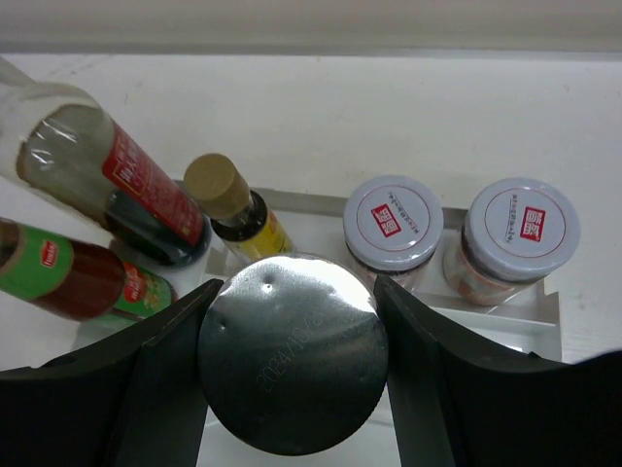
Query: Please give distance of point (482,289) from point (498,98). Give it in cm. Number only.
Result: 21.3
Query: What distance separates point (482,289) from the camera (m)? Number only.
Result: 0.260
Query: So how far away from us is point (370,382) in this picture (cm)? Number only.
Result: 10.4
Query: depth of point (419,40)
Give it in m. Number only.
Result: 0.421
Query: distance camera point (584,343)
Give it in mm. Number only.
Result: 281
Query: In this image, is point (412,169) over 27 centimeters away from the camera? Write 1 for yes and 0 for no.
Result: 1
